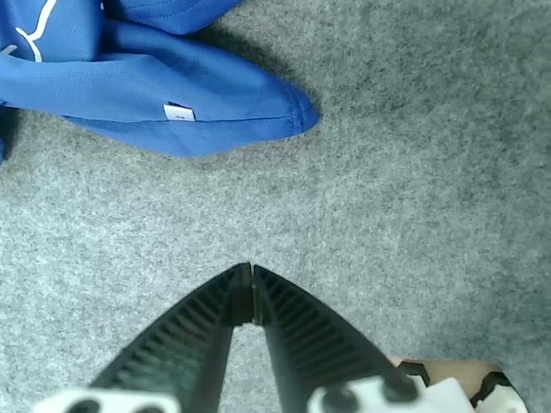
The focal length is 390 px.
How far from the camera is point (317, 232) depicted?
234 millimetres

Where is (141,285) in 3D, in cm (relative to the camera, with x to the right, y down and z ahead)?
(-8.8, 5.1, 25.7)

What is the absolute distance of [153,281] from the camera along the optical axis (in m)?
0.255

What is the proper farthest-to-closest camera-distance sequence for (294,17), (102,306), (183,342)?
1. (102,306)
2. (294,17)
3. (183,342)

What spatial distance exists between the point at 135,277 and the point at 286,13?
18.5cm

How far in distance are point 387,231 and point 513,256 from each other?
0.073 m

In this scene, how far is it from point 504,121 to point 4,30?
252mm

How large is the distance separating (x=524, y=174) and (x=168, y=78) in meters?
0.194

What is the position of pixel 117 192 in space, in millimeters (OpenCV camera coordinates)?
(-98, -10, 243)

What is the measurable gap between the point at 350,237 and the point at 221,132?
0.318 ft

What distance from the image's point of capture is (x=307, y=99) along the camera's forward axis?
0.207 metres

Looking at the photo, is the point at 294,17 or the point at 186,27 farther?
the point at 294,17

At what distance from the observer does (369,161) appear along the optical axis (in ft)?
0.725

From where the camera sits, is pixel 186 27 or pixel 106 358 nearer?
pixel 186 27

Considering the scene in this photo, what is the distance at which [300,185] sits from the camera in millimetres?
228

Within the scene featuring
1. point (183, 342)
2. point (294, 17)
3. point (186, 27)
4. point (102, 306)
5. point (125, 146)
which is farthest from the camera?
point (102, 306)

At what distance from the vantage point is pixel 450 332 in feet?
0.780

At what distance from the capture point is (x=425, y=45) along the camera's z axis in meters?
0.204

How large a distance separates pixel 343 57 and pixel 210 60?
72 millimetres

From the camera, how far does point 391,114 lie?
0.214 m

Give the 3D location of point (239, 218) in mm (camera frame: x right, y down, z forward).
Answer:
(-21, 6, 238)

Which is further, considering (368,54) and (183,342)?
(368,54)

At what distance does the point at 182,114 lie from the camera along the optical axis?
0.634 ft
